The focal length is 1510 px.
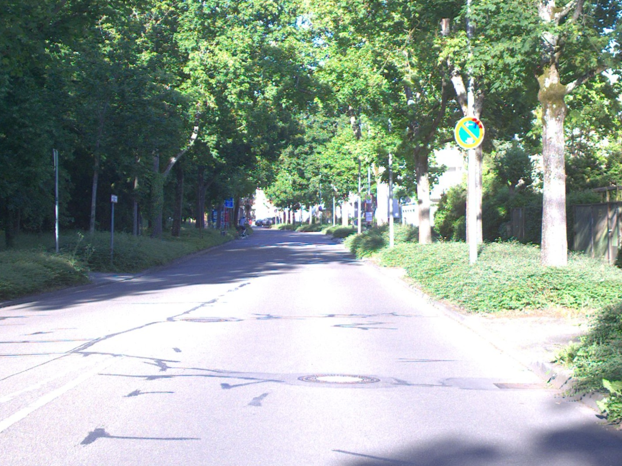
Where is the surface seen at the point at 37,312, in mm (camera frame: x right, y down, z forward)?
(-4573, 1312, 25311)

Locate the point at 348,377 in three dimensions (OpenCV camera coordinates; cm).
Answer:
(36, 137, 1446)

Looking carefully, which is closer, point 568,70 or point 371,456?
point 371,456

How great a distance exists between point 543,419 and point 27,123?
3813 centimetres

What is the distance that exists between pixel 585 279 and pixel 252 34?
4454 centimetres

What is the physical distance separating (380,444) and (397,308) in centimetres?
1526

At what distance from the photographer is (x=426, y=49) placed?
39.6 m

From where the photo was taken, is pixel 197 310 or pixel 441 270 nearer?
pixel 197 310

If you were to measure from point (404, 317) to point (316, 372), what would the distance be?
8.72 meters

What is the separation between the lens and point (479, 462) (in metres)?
9.70

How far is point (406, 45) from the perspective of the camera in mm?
39886

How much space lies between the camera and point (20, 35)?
31.3 metres

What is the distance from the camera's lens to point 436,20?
38.2 meters

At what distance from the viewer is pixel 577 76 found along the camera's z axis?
25144mm

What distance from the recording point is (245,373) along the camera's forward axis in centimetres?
1483

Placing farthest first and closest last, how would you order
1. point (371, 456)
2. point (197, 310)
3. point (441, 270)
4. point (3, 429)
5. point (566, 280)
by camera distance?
1. point (441, 270)
2. point (197, 310)
3. point (566, 280)
4. point (3, 429)
5. point (371, 456)

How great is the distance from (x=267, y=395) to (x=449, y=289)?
15.7m

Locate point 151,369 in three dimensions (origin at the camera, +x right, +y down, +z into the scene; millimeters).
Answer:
(-1563, 1328, 14857)

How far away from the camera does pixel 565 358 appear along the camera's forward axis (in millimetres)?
15276

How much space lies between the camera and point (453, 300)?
1056 inches

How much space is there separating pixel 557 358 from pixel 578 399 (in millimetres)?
3594

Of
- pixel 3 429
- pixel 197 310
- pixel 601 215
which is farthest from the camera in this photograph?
pixel 601 215

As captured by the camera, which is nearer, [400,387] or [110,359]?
[400,387]
